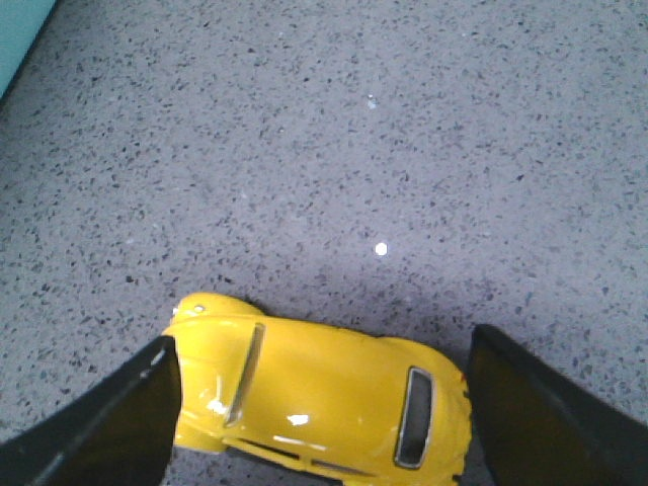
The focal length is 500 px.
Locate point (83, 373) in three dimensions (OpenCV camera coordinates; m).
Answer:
(-0.084, 0.050, 0.178)

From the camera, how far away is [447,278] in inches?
7.39

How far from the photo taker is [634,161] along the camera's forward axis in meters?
0.206

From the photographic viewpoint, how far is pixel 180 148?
0.214 metres

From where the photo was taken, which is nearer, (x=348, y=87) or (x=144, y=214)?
(x=144, y=214)

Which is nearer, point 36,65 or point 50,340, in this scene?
point 50,340

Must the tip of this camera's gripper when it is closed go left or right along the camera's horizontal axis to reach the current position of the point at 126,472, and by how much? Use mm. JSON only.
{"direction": "left", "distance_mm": 36}

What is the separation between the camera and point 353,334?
147mm

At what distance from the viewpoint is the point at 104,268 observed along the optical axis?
193 mm

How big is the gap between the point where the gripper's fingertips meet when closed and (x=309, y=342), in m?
0.026

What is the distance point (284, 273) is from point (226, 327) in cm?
4.2

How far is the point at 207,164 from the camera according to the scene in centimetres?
21.1

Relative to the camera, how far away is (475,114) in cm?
21.7

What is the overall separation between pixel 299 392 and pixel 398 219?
8.8 centimetres

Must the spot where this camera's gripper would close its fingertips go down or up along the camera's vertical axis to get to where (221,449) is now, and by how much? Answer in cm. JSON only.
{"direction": "down", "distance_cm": 3.3}

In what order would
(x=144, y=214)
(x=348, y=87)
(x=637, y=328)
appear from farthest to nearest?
(x=348, y=87) → (x=144, y=214) → (x=637, y=328)

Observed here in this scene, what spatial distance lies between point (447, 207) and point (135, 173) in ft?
0.425

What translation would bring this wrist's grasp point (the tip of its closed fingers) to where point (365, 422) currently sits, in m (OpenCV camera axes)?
(0.009, 0.019, 0.017)

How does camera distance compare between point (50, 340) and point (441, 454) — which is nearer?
point (441, 454)

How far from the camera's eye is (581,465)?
0.069 m

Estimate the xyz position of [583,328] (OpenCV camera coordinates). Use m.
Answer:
(0.094, 0.035, 0.179)

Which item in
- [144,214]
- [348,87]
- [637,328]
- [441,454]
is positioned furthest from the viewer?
[348,87]

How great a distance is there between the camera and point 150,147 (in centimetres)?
21.5

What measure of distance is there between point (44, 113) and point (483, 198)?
0.194 m

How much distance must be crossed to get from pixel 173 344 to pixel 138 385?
18 millimetres

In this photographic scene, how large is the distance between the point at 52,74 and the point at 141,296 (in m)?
0.121

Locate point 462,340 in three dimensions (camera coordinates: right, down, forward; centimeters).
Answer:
(5.0, 3.9, 17.8)
